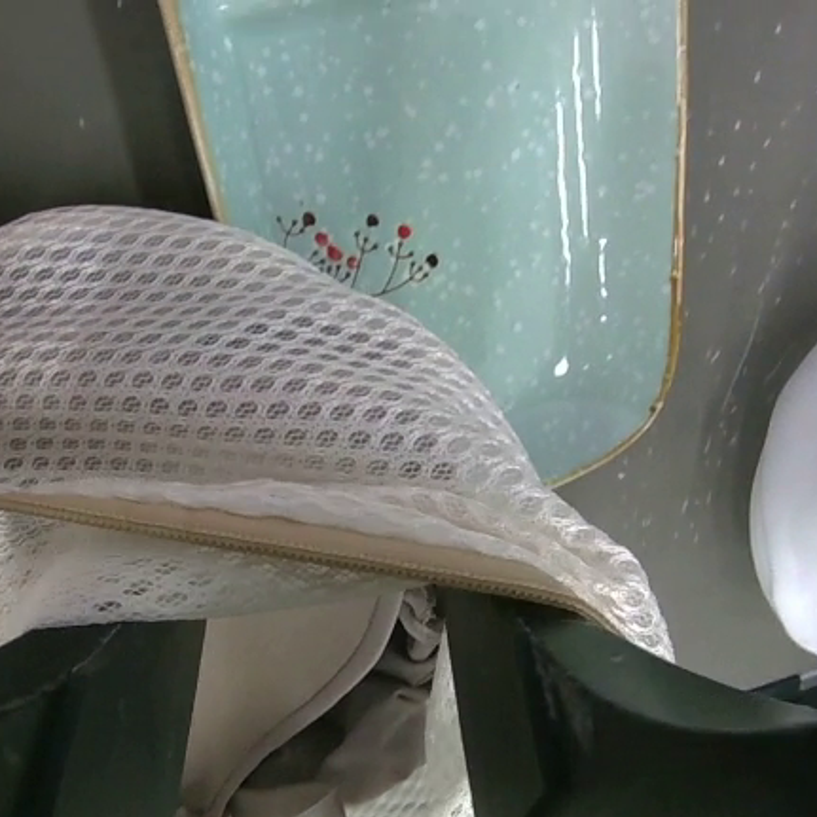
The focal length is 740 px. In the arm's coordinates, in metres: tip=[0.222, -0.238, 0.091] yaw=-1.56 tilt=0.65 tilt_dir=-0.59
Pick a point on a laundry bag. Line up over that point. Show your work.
Laundry bag: pixel (120, 416)
Going straight down, the gripper lands at: (220, 440)
Error right in the image ≈ -0.037 m
Error up in the image ≈ 0.034 m
Image right, in the arm's axes = (cos(yaw), sin(yaw)) = (cos(-1.56), sin(-1.56)) = (0.011, -1.000)
Image up, in the arm's axes = (-sin(yaw), cos(yaw)) = (1.000, 0.011)
Move = error right × image right + error up × image up = -0.037 × (0.011, -1.000) + 0.034 × (1.000, 0.011) = (0.034, 0.037) m
Goal = tip + move = (0.222, -0.238) + (0.034, 0.037) = (0.256, -0.201) m
Length of the move = √(0.034² + 0.037²) = 0.050 m
Lined up to begin with (within 0.02 m)? 0.050 ≥ 0.02, so no
